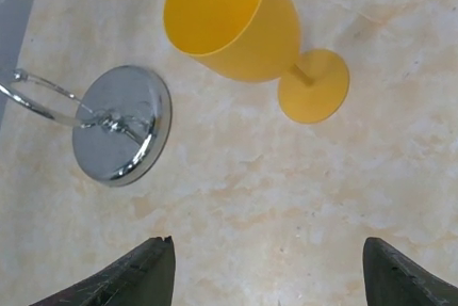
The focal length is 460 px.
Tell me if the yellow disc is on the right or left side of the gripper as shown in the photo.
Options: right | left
right
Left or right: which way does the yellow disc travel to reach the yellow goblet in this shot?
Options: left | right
left
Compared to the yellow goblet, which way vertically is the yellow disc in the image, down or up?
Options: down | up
down
